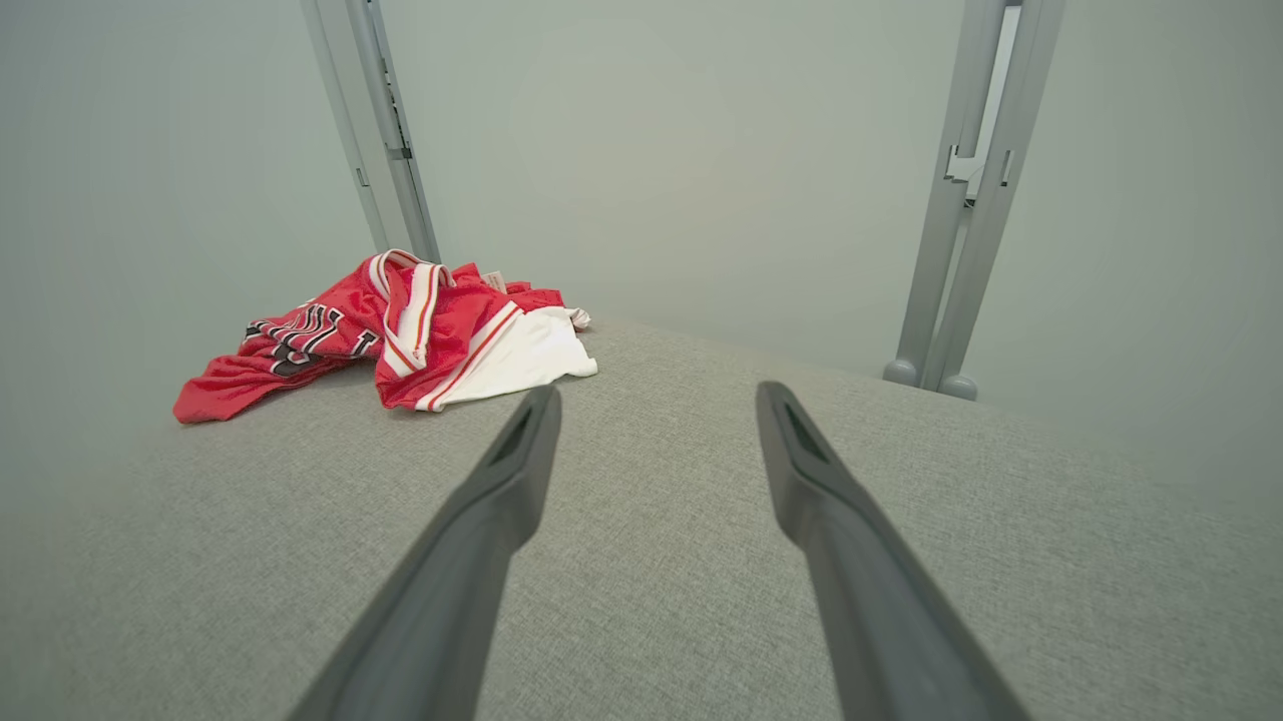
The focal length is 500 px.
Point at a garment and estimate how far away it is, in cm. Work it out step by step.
Position in the image: (465, 341)
Endpoints: (244, 338), (585, 322)
Apparent size = sqrt((585 - 244)^2 + (338 - 322)^2) = 341 px
Physical size: about 28.7 cm
Depth = focal length * physical size / apparent size = 500 * 28.7 / 341 = 42.1 cm
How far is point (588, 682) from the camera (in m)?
0.186
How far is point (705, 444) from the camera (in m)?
0.303
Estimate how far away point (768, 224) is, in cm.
67.5
